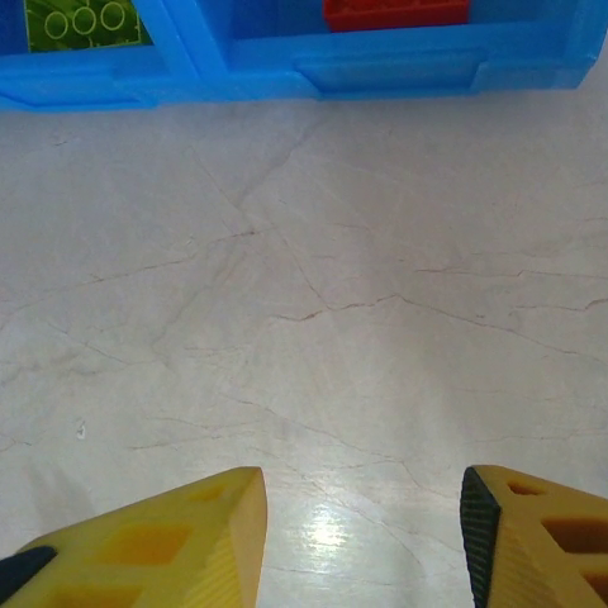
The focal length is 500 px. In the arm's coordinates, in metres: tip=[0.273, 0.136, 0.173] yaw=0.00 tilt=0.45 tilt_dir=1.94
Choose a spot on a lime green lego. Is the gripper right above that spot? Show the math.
Lime green lego: pixel (60, 24)
Where the gripper would land: (417, 362)
Gap right in the picture ≈ -0.179 m
Gap up in the picture ≈ 0.175 m
Picture right, in the arm's axes = (cos(yaw), sin(yaw)) = (cos(0.00), sin(0.00)) = (1.000, 0.000)
Picture up, in the arm's axes = (-sin(yaw), cos(yaw)) = (0.000, 1.000)
Move = gap right * picture right + gap up * picture up = -0.179 * (1.000, 0.000) + 0.175 * (0.000, 1.000) = (-0.179, 0.175) m
Goal = tip + move = (0.273, 0.136) + (-0.179, 0.175) = (0.094, 0.311) m
Length of the move = sqrt((-0.179)^2 + 0.175^2) = 0.250 m
Lined up (within 0.02 m)? 0.250 >= 0.02, so no
